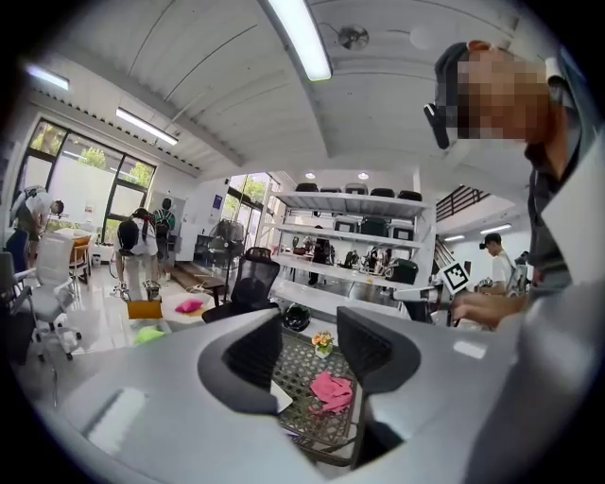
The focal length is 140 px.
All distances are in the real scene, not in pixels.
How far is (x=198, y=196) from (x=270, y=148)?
2751mm

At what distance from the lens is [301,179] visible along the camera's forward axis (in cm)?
719.3

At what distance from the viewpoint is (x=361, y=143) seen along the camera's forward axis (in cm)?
181.1

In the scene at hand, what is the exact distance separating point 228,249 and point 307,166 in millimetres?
1928

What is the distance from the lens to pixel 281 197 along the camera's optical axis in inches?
71.53

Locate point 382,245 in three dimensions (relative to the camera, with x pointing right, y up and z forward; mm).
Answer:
(1045, -77, 1786)

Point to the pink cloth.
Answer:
(331, 390)

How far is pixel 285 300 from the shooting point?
192.0cm

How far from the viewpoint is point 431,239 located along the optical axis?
1128mm

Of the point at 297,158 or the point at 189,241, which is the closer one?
the point at 297,158

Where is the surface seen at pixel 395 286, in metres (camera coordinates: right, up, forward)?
(0.880, -0.463, 1.210)

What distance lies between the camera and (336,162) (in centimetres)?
215.8

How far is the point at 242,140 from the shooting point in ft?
6.863

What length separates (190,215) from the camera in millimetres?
3258

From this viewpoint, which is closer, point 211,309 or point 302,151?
point 211,309

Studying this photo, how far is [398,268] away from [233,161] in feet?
10.933

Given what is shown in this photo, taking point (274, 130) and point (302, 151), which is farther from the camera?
point (302, 151)

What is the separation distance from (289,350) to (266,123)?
2586 millimetres
